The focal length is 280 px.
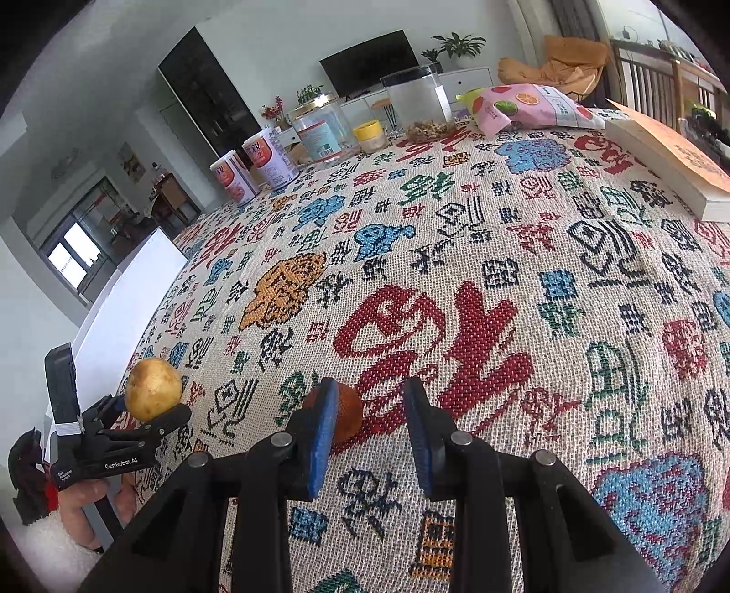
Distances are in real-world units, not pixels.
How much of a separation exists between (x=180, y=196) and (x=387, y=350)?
4695 mm

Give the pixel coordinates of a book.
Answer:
(671, 164)

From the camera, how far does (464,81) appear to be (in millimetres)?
1705

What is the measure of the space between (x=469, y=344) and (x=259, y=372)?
0.151m

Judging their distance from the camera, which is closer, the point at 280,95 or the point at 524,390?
the point at 524,390

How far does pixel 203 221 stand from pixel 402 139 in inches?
22.74

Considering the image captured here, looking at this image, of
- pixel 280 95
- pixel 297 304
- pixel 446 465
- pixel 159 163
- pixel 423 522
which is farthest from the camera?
pixel 159 163

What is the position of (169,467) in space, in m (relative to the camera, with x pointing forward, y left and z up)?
(0.174, 0.177, -0.136)

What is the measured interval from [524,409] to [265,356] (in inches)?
7.17

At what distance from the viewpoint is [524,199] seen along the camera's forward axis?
198 millimetres

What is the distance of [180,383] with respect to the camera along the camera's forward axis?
0.735ft

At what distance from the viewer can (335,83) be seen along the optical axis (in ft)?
6.784

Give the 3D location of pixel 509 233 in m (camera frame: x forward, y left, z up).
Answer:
(0.166, -0.094, 0.054)

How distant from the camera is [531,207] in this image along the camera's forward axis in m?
0.189

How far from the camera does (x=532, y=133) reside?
0.269 meters

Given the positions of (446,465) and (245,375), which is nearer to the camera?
(446,465)

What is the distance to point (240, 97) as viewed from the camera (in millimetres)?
2161

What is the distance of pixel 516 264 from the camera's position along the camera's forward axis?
16.1 cm
